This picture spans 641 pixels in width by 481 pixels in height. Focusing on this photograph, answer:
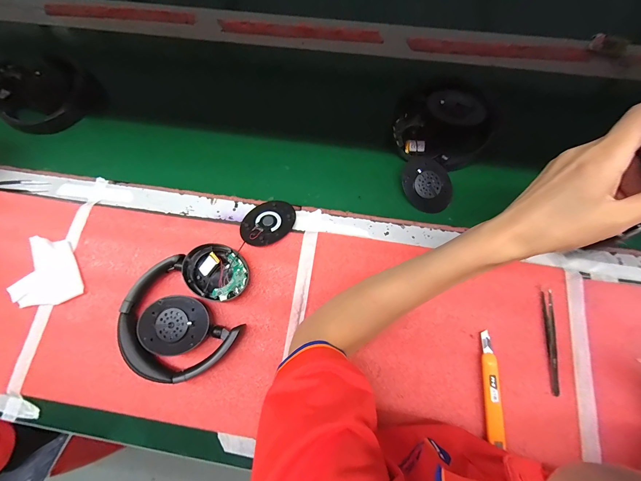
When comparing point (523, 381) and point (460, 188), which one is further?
point (460, 188)

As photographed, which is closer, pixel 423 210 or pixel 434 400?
pixel 434 400

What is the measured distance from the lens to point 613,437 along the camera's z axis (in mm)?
316

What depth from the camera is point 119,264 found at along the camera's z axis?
1.302ft

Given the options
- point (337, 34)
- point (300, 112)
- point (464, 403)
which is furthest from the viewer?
point (300, 112)

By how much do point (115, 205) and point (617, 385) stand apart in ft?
2.358

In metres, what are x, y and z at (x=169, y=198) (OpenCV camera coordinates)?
(-0.237, -0.065, 0.431)

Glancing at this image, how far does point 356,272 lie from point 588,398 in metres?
0.311

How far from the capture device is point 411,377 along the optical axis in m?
0.348

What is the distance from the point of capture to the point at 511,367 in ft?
1.135

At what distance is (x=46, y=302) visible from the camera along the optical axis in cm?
38.1

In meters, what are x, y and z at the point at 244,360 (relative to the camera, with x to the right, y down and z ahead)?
(-0.099, 0.157, 0.358)

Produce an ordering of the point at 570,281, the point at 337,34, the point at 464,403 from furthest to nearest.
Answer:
the point at 337,34 > the point at 570,281 > the point at 464,403

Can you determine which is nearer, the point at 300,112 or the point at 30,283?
the point at 30,283

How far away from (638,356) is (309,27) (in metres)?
0.712

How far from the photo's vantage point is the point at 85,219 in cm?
41.5

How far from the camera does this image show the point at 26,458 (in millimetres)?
557

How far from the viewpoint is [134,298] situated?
36.1cm

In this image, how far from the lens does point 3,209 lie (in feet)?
1.372

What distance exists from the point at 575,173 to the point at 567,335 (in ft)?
0.887

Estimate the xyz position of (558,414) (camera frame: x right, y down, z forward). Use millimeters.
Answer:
(284, 207, 328)

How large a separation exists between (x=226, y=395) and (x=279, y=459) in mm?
204

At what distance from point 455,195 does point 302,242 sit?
0.243 metres
